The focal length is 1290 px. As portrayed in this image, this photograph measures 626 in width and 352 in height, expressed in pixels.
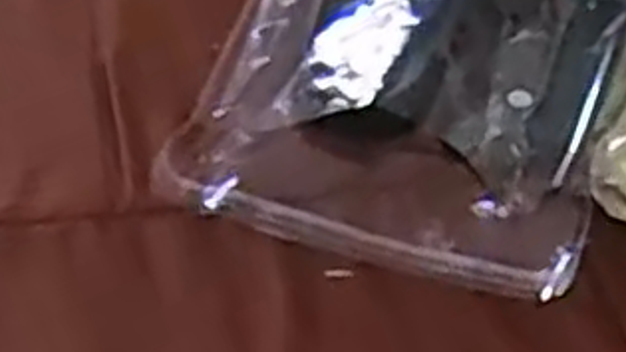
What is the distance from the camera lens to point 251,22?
0.809 metres

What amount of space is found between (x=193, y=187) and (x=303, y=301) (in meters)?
0.097

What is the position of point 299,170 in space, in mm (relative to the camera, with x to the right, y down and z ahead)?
(-8, -3, 741)

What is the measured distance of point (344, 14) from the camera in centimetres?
79.1

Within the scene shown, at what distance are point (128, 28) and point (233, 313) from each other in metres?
0.248

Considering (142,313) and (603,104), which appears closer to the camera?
(142,313)

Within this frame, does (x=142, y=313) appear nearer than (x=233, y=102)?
Yes

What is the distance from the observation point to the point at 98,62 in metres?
0.828

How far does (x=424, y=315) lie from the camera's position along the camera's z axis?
676 mm

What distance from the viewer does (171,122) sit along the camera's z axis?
780 mm

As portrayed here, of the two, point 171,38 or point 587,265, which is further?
point 171,38

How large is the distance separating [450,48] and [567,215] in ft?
0.394

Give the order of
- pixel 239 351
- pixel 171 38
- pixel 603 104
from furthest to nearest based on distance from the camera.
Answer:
pixel 171 38
pixel 603 104
pixel 239 351

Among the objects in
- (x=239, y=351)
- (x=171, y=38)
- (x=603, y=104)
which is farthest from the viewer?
(x=171, y=38)

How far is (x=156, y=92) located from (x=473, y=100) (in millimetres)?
197

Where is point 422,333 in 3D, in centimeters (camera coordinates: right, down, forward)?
(5.7, 8.1, 66.6)

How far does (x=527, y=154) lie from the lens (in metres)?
0.736

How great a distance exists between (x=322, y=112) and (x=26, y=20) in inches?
8.95

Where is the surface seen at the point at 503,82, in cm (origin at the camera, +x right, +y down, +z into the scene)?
(11.3, -5.5, 76.1)

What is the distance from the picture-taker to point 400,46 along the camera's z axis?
763 mm

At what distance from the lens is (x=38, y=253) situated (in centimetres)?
70.0

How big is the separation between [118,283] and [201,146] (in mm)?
105

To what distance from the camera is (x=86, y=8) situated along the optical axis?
0.864 meters
